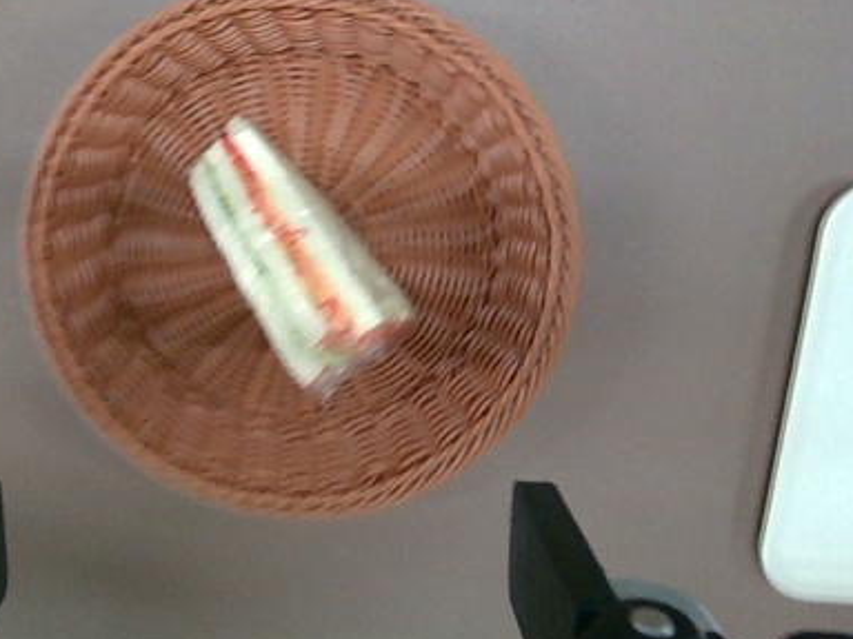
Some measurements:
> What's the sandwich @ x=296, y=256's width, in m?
0.060
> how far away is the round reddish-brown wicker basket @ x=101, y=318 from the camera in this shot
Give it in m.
0.489
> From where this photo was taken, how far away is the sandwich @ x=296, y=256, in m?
0.406
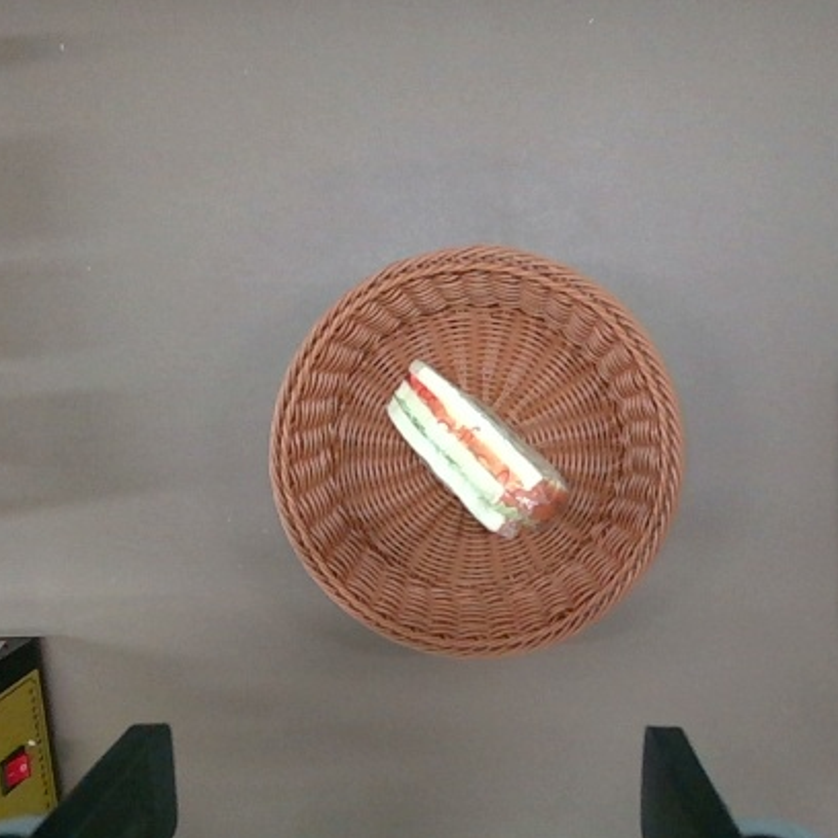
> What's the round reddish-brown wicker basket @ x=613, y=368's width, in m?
0.292
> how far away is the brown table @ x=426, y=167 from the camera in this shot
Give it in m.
0.587
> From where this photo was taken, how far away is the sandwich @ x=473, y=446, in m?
0.520
